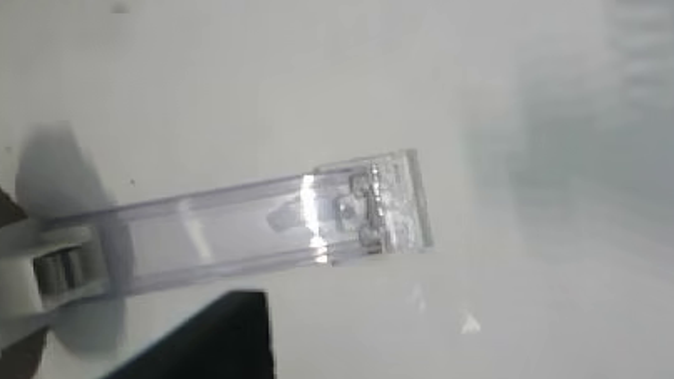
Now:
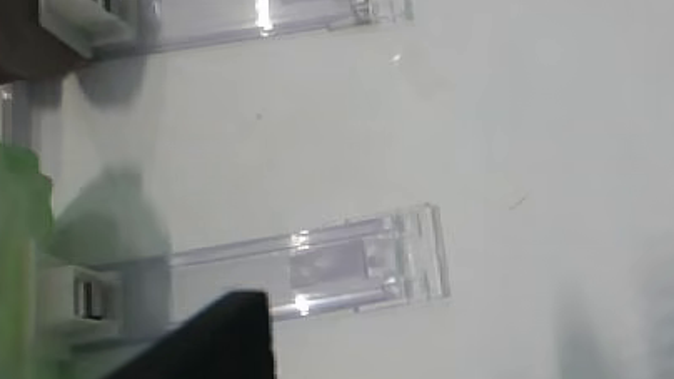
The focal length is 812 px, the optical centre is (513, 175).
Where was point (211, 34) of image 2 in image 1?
[197, 267]
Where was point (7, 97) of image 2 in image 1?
out of view
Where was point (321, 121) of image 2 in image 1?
[336, 371]
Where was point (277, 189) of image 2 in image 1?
out of view
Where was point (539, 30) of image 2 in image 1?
[581, 263]
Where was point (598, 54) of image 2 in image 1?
[648, 293]
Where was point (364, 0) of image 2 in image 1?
[374, 224]
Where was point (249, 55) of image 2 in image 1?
hidden
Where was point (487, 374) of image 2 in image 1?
out of view
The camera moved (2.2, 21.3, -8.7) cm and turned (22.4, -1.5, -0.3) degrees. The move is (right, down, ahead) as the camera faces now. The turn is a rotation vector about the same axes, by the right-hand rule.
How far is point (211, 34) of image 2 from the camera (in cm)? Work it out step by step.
In image 1: (197, 267)
Lens distortion: small
Without the rotation = (197, 267) rotated by (-22.4, 1.5, 0.3) degrees = (180, 618)
Disparity in y = 618 - 34 = 584 px
Pixels from centre = 618 - 175 = 443 px
Depth = (focal length * move down - pixels from centre * move ahead) / disparity = (812 * 21.3 - 443 * (-8.7)) / 584 = (17295.6 - (-3854.1)) / 584 = 21149.7 / 584 = 36.2 cm
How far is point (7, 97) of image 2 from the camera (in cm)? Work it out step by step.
In image 1: out of view, so can't triangulate
Depth by eye ≈ 35.8 cm
